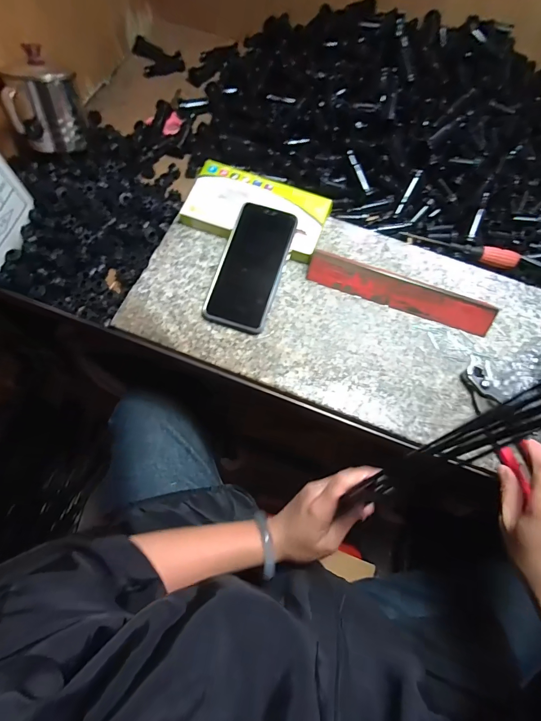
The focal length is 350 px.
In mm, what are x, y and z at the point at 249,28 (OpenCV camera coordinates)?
(-35, -567, 625)

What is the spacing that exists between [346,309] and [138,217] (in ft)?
1.00

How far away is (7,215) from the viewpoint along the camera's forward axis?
1.399 feet

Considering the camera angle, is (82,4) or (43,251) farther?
(82,4)

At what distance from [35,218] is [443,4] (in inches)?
24.74

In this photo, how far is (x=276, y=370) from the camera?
40.1 cm

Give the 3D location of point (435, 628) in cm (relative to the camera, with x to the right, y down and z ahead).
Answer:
(23.0, 37.4, 45.8)

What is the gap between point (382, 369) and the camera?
1.331 feet

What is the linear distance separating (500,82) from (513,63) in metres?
0.04

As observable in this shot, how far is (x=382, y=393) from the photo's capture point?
0.39 metres

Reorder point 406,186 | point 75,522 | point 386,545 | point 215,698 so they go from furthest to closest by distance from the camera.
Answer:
point 75,522
point 386,545
point 406,186
point 215,698

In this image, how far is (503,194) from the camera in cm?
47.3

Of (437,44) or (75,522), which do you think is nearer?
(437,44)

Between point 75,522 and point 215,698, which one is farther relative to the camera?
point 75,522

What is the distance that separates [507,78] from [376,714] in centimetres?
74.4

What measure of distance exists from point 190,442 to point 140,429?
0.240ft

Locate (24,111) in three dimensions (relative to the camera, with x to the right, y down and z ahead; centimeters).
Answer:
(-29.8, -30.1, 44.3)

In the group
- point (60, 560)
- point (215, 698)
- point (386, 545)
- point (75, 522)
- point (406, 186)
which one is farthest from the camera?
point (75, 522)

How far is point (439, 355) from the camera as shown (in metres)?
0.41

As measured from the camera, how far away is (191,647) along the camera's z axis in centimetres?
20.3

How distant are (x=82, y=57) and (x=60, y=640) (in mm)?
721

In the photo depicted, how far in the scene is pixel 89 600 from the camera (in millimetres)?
283

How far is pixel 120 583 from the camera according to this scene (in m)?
0.30
